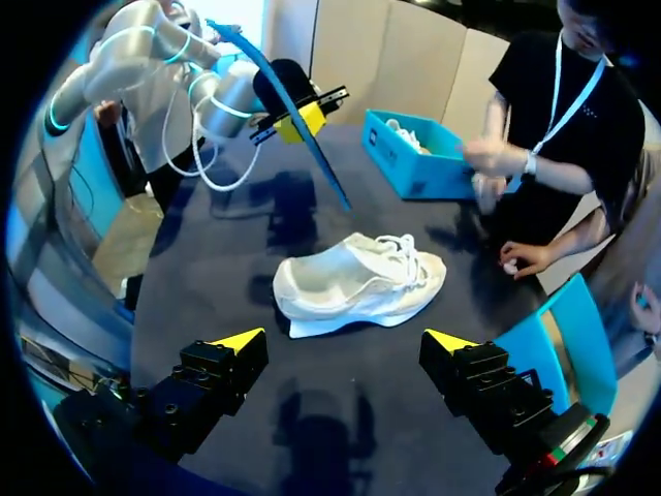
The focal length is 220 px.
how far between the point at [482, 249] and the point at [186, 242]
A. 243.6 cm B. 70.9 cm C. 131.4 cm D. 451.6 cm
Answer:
B.
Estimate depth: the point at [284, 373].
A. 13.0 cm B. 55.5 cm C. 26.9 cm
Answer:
C.
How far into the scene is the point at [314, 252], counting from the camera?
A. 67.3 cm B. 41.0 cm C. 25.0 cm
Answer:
B.
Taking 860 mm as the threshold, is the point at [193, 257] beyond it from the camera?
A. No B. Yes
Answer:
A.
